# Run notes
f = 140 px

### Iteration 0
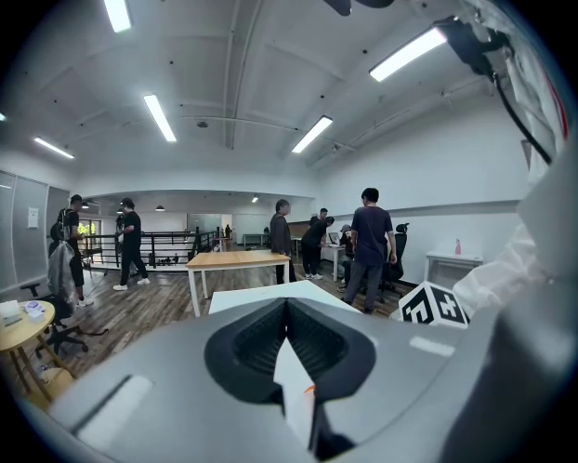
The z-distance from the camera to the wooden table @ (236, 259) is 1.5 meters.

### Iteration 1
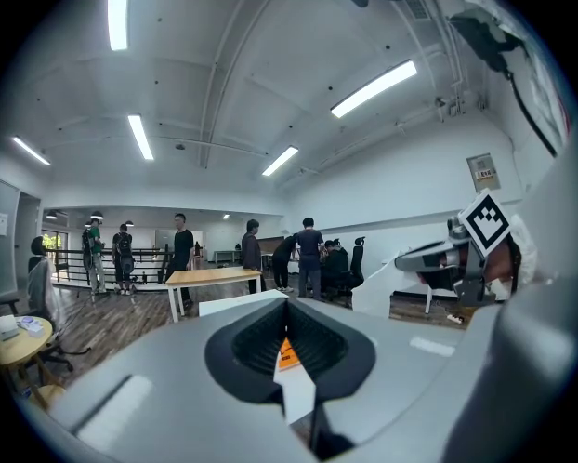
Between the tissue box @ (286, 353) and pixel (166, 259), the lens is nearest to the tissue box @ (286, 353).
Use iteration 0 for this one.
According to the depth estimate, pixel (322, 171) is 3.7 meters from the camera.
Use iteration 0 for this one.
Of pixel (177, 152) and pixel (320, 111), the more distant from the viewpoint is pixel (177, 152).
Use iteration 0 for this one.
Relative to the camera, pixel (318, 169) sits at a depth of 3.9 meters.
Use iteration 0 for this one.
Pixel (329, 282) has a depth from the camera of 2.5 meters.
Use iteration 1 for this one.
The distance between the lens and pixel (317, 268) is 2.2 meters.
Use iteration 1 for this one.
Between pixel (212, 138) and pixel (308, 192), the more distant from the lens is pixel (308, 192).
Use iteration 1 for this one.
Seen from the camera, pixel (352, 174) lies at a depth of 2.6 meters.
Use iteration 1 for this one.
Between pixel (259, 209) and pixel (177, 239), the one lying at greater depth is pixel (259, 209).
